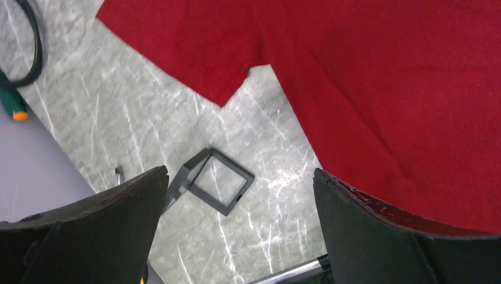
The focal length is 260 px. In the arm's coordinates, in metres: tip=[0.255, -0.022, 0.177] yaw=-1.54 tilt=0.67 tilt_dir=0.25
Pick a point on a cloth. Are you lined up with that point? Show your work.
Cloth: at (387, 65)
Where the gripper would land if it went straight down: (269, 126)
Offset right in the image ~ 0.124 m
Offset up in the image ~ 0.070 m
Image right, in the arm's axes = (cos(yaw), sin(yaw)) = (cos(-1.54), sin(-1.54)) = (0.031, -1.000)
Image up, in the arm's axes = (-sin(yaw), cos(yaw)) = (1.000, 0.031)
Move = offset right * image right + offset up * image up = 0.124 * (0.031, -1.000) + 0.070 * (1.000, 0.031) = (0.074, -0.122) m
New position = tip + move = (0.255, -0.022) + (0.074, -0.122) = (0.329, -0.144) m
Distance to move = sqrt(0.074**2 + (-0.122)**2) = 0.143 m
Lined up (within 0.02 m)? 0.143 >= 0.02, so no
